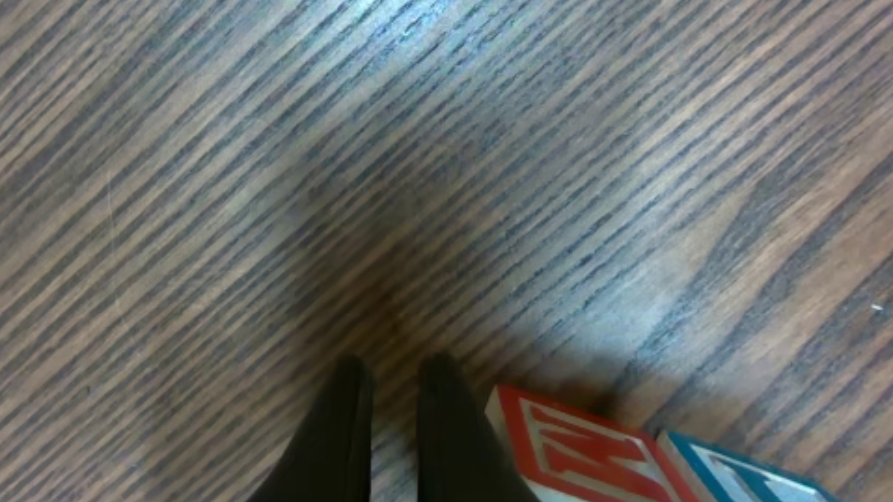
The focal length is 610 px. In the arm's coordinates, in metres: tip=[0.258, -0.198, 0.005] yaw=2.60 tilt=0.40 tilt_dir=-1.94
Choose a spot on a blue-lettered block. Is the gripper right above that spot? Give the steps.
Blue-lettered block: at (731, 480)
Where the gripper would land: (388, 356)
Offset right in the image ≈ 0.055 m
Offset up in the image ≈ -0.015 m
Image right, in the arm's axes = (cos(yaw), sin(yaw)) = (cos(2.60), sin(2.60)) = (-0.857, 0.516)
Image up, in the arm's axes = (-sin(yaw), cos(yaw)) = (-0.516, -0.857)
Move = offset right * image right + offset up * image up = 0.055 * (-0.857, 0.516) + (-0.015) * (-0.516, -0.857) = (-0.039, 0.041) m
Goal = tip + move = (0.258, -0.198) + (-0.039, 0.041) = (0.219, -0.157) m
Length of the move = sqrt((-0.039)^2 + 0.041^2) = 0.057 m
Lined up (within 0.02 m)? 0.057 >= 0.02, so no
